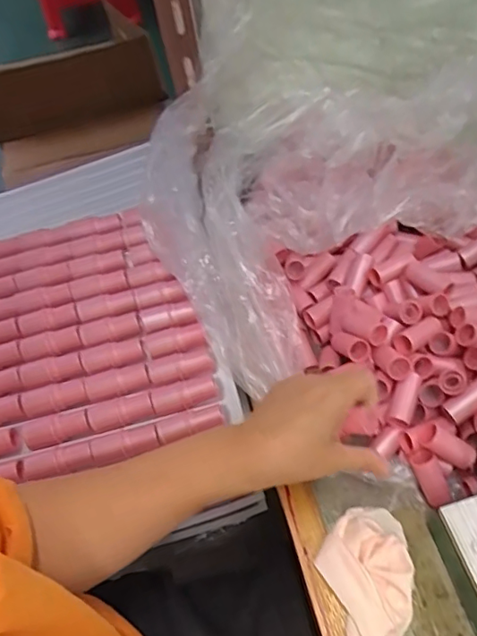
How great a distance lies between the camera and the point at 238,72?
1.859 feet

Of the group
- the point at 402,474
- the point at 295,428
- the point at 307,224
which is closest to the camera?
the point at 295,428

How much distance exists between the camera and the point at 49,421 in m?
0.483

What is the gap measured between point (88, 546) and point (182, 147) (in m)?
0.356

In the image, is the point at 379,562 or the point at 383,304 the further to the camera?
the point at 383,304

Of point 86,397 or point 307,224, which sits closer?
point 86,397

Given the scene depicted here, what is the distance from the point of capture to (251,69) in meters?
0.583

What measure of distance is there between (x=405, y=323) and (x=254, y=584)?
292mm

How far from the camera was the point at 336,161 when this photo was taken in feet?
1.753

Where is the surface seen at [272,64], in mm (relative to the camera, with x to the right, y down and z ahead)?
(38, -268, 600)

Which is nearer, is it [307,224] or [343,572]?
[343,572]

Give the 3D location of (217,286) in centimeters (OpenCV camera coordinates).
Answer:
(-1.8, -2.7, 49.1)

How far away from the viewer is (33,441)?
0.478 m

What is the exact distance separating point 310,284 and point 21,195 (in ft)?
2.421

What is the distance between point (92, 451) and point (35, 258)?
0.777 feet

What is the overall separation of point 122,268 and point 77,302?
59mm

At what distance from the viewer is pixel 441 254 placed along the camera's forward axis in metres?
0.565

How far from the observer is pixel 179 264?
514 millimetres

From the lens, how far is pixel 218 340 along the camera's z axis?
490 mm

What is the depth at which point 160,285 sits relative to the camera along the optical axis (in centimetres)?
55.2

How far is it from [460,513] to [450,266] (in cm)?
26.0

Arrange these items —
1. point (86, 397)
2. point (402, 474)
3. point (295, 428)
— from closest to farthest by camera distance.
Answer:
point (295, 428) < point (402, 474) < point (86, 397)

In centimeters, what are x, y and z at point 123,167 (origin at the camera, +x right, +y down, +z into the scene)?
(-21.6, -28.1, 107.3)
